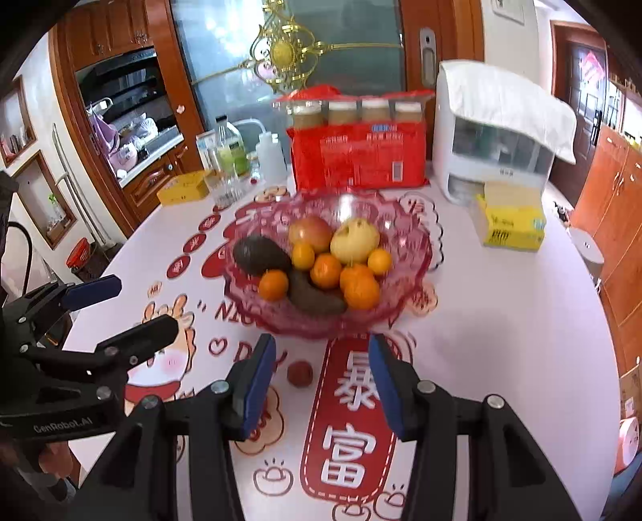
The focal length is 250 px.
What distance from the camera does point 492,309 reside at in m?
0.286

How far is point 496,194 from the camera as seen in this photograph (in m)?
0.336

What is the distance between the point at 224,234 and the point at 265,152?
226 mm

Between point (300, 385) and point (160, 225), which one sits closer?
point (300, 385)

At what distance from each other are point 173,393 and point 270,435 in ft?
0.500

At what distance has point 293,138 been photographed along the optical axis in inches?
16.80

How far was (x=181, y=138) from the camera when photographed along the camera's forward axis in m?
1.350

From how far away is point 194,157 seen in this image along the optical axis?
0.657 m

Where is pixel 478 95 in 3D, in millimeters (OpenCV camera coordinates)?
(250, -290, 250)

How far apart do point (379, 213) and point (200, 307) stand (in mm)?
319

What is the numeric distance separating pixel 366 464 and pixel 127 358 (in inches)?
9.29

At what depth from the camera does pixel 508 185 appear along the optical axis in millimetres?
324

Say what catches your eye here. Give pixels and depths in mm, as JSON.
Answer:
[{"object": "yellow tissue pack", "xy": [512, 225], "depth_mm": 318}, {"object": "dark avocado", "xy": [259, 255], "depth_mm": 299}, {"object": "apple", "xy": [310, 233], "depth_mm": 339}, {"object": "white appliance", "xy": [494, 136], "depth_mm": 307}, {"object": "dark green fruit", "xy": [313, 299], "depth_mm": 282}, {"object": "yellow pear", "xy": [354, 241], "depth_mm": 319}]

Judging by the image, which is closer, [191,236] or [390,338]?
[390,338]

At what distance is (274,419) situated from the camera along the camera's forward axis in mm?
239

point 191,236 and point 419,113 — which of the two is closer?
point 419,113

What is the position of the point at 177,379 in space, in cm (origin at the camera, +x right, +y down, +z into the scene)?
(-20.1, 14.5, 27.8)

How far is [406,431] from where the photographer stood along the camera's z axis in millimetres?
64
